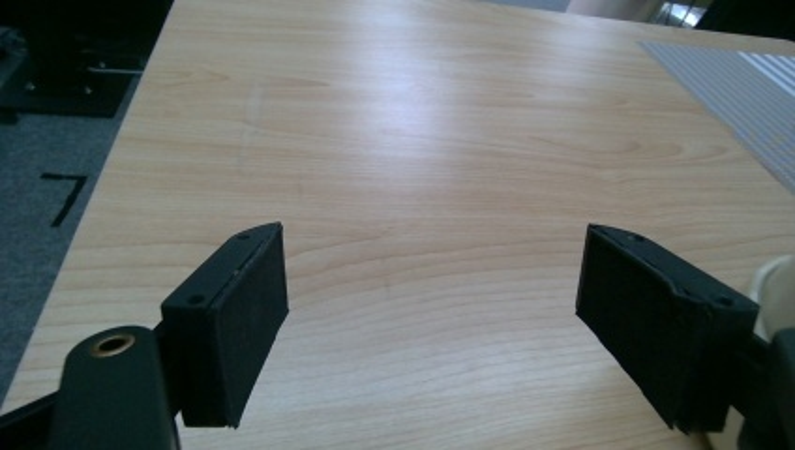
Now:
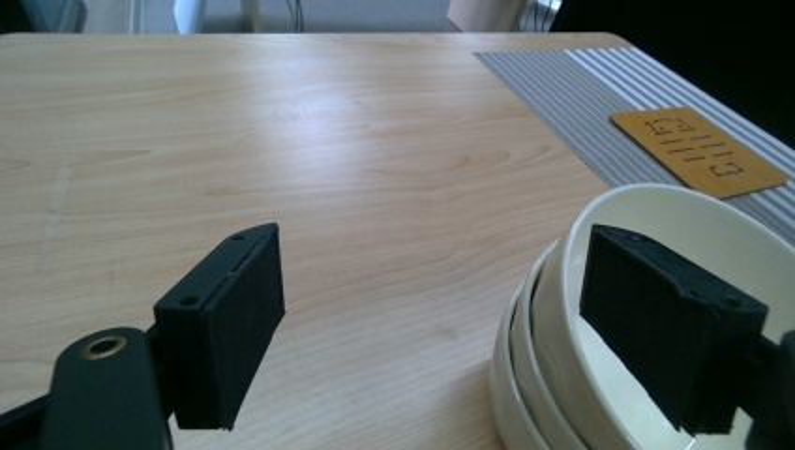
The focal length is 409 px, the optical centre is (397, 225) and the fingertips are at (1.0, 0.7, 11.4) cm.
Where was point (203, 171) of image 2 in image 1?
[378, 110]
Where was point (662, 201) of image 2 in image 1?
out of view
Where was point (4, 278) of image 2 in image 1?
[212, 172]
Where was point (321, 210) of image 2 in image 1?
[491, 168]
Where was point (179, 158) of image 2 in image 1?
[355, 95]
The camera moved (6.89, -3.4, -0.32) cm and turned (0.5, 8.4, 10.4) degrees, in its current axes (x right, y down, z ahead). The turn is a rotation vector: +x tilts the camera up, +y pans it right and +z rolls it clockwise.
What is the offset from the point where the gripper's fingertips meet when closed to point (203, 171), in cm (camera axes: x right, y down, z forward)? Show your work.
Match in image 1: (378, 110)
Lens distortion: small
Without the rotation = (378, 110) rotated by (-0.5, -8.4, -10.4) degrees = (297, 122)
Disparity in x = 297 − 203 = 94 px
Pixels from centre = 297 − 397 = -100 px
Depth = (focal length × move right − pixels from centre × move ahead) ÷ disparity = (409 × 6.89 − (-100) × (-0.32)) ÷ 94 = (2818.01 − 32) ÷ 94 = 2786.01 ÷ 94 = 29.6 cm
Right of the camera = (x − centre x) × depth ÷ focal length = (203 − 397) × 29.6 ÷ 409 = -14.0 cm
Down from the camera = (y − centre y) × depth ÷ focal length = (171 − 225) × 29.6 ÷ 409 = -3.9 cm
From the fingertips = (right, down, depth) − fingertips = (-14.0, -3.9, 29.6) − (1.0, 0.7, 11.4) = (-15.0, -4.6, 18.2) cm
Between the fingers? no
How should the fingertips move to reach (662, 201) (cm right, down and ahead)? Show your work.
Match in image 1: out of view, so can't triangulate
Depth ≈ 16.7 cm
Right of the camera = (x − centre x) × depth ÷ focal length = (662 − 397) × 16.7 ÷ 409 = 10.8 cm
Down from the camera = (y − centre y) × depth ÷ focal length = (201 − 225) × 16.7 ÷ 409 = -1.0 cm
From the fingertips = (right, down, depth) − fingertips = (10.8, -1.0, 16.7) − (1.0, 0.7, 11.4) = (9.8, -1.7, 5.3) cm
Between the fingers? no
